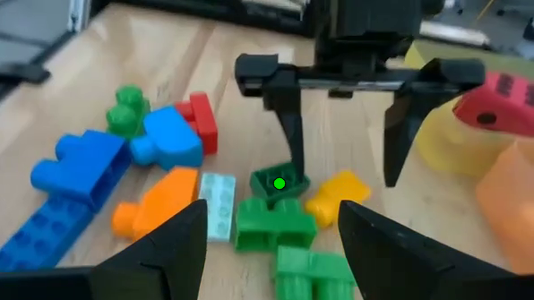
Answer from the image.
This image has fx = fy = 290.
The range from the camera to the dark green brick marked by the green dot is 26.4 cm.
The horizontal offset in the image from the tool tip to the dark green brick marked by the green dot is 1.7 cm right.
